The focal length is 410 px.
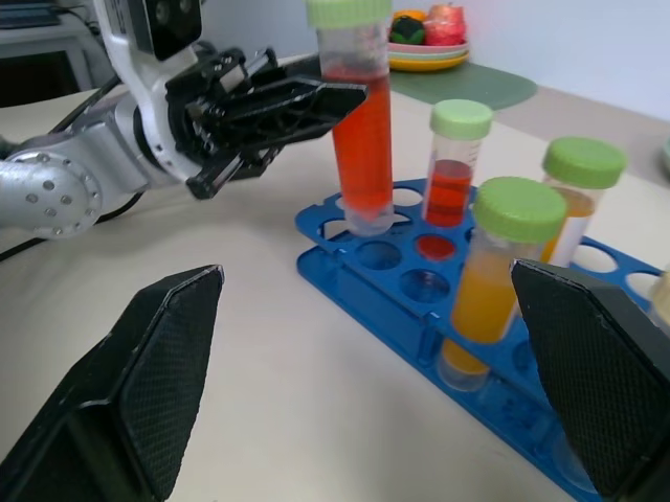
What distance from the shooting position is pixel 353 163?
0.215m

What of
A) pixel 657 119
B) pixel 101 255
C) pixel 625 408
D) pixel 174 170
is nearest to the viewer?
pixel 625 408

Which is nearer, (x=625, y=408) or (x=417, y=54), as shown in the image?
(x=625, y=408)

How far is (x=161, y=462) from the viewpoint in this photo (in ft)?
0.217

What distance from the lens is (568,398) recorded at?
0.076 metres

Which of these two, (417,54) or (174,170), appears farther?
(417,54)

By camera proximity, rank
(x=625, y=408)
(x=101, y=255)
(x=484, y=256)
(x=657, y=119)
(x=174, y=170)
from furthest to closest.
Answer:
(x=657, y=119) → (x=101, y=255) → (x=174, y=170) → (x=484, y=256) → (x=625, y=408)

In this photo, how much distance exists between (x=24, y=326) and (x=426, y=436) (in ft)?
0.850

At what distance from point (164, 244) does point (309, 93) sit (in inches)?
7.93

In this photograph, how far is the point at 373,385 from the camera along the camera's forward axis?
23.2cm

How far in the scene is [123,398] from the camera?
57 mm

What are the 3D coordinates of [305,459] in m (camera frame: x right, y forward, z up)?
(-0.010, 0.198, -0.102)

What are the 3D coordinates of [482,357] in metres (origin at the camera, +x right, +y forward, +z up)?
(0.074, 0.194, -0.051)

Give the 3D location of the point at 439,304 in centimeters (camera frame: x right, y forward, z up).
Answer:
(6.0, 22.0, -2.9)

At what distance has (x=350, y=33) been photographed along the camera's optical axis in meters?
0.176

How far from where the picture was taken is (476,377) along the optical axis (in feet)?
0.694

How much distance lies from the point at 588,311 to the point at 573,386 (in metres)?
0.015

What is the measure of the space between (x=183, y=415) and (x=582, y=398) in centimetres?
7.2

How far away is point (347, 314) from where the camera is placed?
0.275m

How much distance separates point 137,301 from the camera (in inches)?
2.92

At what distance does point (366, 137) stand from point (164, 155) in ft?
0.362

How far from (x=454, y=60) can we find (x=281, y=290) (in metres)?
0.568
